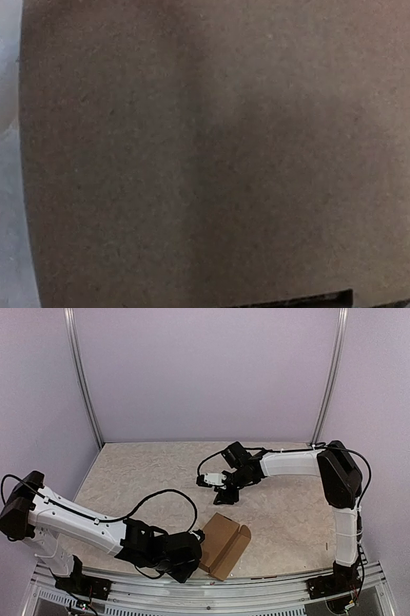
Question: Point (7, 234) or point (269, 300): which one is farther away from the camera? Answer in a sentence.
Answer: That's point (7, 234).

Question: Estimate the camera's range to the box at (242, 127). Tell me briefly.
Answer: Looks like 64 millimeters.

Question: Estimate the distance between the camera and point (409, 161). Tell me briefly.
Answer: Somewhere near 62 millimeters.

